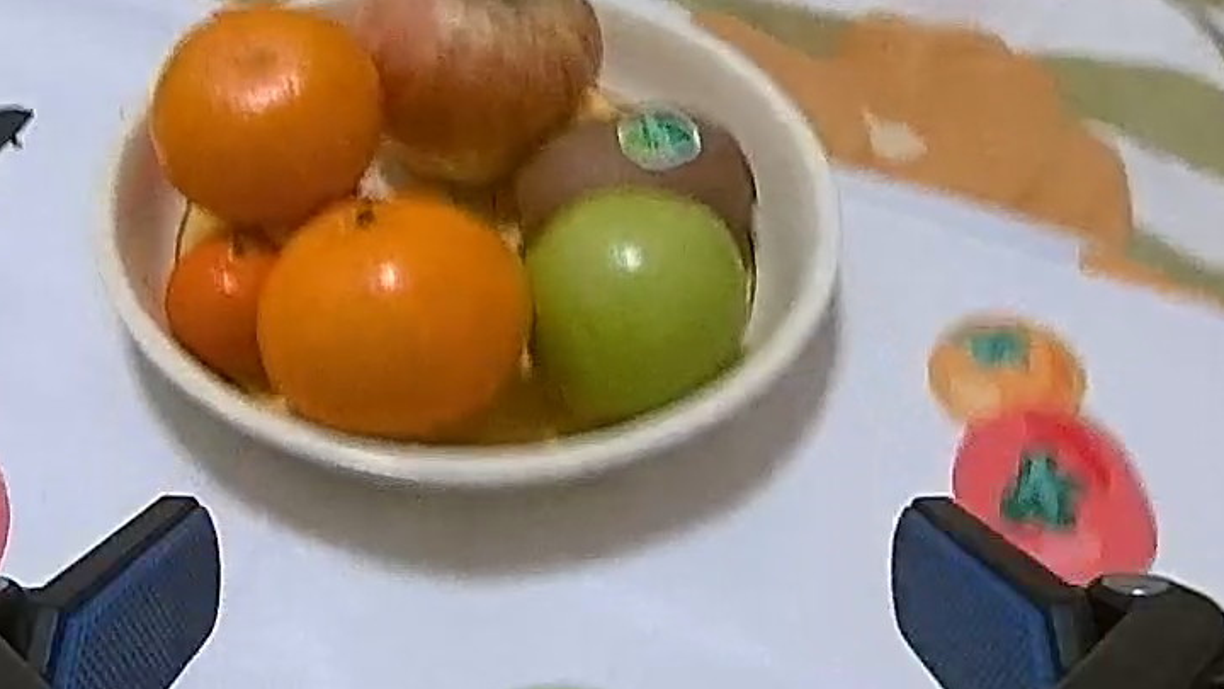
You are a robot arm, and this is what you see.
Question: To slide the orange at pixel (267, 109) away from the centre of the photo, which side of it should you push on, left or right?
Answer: Right

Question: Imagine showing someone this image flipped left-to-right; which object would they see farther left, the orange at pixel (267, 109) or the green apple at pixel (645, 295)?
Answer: The green apple

